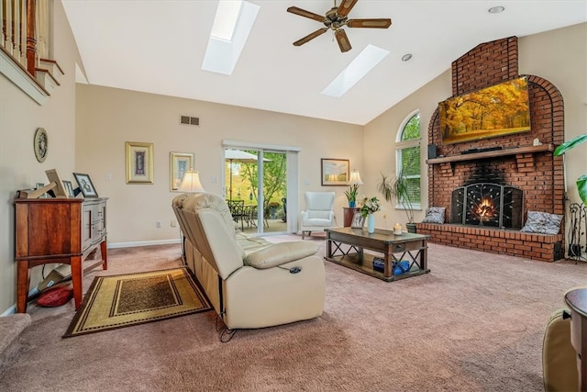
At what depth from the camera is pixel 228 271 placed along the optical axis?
187 centimetres

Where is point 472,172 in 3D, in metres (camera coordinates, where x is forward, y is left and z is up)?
(5.23, -3.29, 0.44)

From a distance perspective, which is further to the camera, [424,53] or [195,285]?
[424,53]

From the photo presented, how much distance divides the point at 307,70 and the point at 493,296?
4.37 metres

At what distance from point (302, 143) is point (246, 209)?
2034 mm

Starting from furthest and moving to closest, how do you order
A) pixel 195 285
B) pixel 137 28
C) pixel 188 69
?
pixel 188 69 → pixel 137 28 → pixel 195 285

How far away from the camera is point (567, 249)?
4129 millimetres

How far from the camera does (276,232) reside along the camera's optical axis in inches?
258

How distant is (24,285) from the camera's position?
84.0 inches

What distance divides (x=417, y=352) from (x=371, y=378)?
42cm

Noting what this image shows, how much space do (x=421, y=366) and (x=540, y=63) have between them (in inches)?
204

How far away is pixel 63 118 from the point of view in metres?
3.47

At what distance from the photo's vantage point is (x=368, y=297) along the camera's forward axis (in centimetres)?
258

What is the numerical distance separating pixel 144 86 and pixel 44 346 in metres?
4.47

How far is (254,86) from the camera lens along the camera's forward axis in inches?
213

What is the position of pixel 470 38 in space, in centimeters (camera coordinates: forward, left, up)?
(475, -296, 263)

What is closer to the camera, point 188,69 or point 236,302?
point 236,302

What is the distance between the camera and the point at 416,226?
5.70 metres

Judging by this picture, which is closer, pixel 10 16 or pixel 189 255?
pixel 10 16

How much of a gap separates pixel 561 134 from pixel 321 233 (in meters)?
4.51

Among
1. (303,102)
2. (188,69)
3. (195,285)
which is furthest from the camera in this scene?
(303,102)

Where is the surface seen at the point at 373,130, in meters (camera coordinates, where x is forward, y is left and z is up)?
(7.33, -2.07, 1.68)

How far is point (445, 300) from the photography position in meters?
2.51
